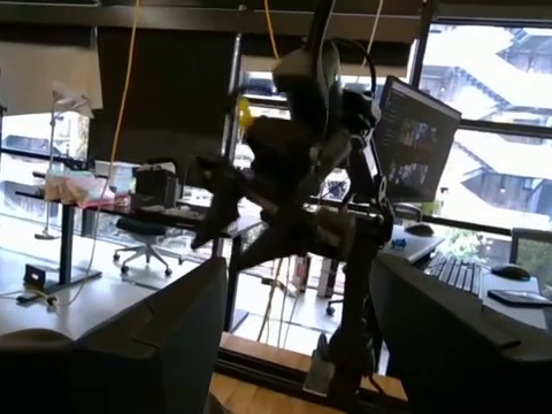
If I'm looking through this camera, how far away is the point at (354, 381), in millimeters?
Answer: ~811 millimeters
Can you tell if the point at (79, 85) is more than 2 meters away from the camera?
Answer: Yes
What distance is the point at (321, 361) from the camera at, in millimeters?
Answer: ~866 millimeters
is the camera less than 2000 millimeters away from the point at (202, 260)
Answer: No
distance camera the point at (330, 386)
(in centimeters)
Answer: ~79.8 centimeters
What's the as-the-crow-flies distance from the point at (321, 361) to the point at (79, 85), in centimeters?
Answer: ~379.4 centimeters
